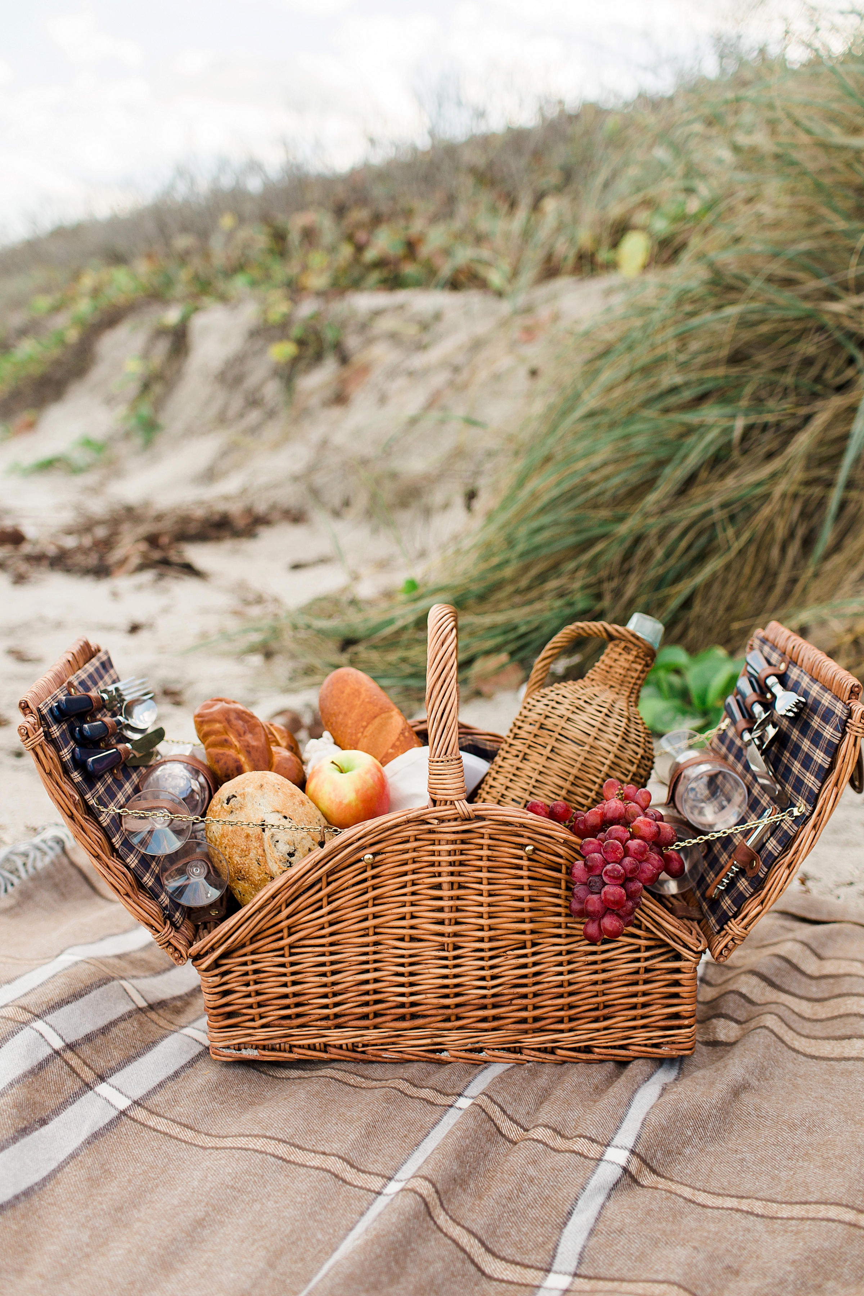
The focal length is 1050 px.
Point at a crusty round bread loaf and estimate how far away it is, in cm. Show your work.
Position in the image: (255, 843)
Endpoints: (238, 898), (279, 775)
Size in pixels = √((279 - 238)² + (898 - 775)²) = 130 px
Physical size ≈ 11.7 cm
Depth = focal length · physical size / size in pixels = 1050 · 11.7 / 130 = 94.5 cm
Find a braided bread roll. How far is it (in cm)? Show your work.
Position in the image: (245, 743)
Endpoints: (195, 716), (305, 775)
Size in pixels = √((305 - 195)² + (775 - 716)²) = 125 px
Physical size ≈ 12.3 cm
Depth = focal length · physical size / size in pixels = 1050 · 12.3 / 125 = 103.3 cm
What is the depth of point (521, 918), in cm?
90.1
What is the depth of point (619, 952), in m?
0.920
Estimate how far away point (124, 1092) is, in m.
0.926
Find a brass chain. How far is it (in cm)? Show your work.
Position in the image: (214, 819)
Endpoints: (95, 809), (341, 830)
Size in pixels = √((341 - 95)² + (830 - 809)²) = 247 px
Physical size ≈ 21.0 cm
Depth = focal length · physical size / size in pixels = 1050 · 21.0 / 247 = 89.3 cm
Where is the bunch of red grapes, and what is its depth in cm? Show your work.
Position in the image: (615, 856)
Endpoints: (608, 938), (616, 779)
Size in pixels = √((616 - 608)² + (938 - 779)²) = 159 px
Physical size ≈ 13.2 cm
Depth = focal length · physical size / size in pixels = 1050 · 13.2 / 159 = 87.2 cm
